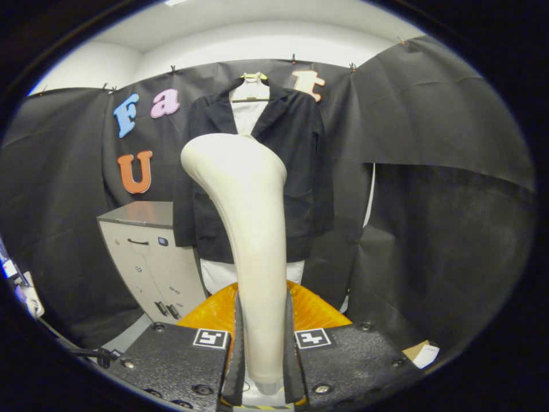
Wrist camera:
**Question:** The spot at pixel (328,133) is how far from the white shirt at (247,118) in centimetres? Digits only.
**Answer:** 60.3

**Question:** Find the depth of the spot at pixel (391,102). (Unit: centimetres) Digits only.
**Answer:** 55.7

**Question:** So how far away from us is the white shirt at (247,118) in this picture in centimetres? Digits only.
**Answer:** 48.5

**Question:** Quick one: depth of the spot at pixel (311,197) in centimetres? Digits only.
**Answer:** 52.6

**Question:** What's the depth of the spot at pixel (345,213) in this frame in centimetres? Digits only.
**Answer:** 101.1

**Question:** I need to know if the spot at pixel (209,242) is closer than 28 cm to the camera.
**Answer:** no

